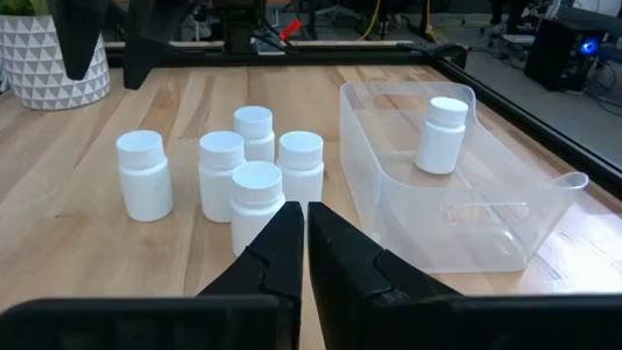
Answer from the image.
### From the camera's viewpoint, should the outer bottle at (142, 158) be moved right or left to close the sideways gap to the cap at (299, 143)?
Right.

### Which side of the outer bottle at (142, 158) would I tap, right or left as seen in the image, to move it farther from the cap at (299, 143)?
Right.

